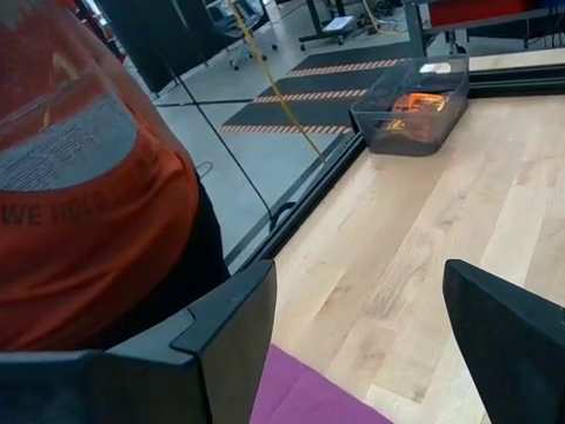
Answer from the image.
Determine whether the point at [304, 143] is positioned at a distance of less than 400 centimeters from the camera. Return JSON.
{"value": true}

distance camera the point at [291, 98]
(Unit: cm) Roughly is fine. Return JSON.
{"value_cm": 351}

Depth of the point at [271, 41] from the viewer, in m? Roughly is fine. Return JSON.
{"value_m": 5.29}

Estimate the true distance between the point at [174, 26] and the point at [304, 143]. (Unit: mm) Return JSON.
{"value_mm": 3420}

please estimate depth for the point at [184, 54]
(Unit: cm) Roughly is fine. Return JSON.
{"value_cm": 526}

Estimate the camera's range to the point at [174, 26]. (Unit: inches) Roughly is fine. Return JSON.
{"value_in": 201}

